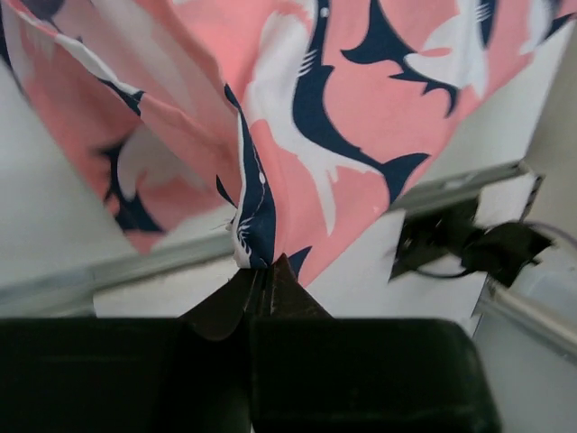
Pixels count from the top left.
### Which one is more distant from the lens: the spot at 354,418 or the spot at 13,211?
The spot at 13,211.

### What depth does the camera see the spot at 302,331 at?
3.4 cm.

### How far is the spot at 463,402 from me, looking through this camera?
2.9 cm.

### Estimate the distance from the camera to the spot at 514,400.
80.3 cm.

### what depth is the spot at 492,175 at
61.8 cm.

### how far away is the spot at 559,415 from the camera in this shot
72.4 cm.

### What's the straight distance from the spot at 13,211 over to the spot at 302,331?
28.9 cm.

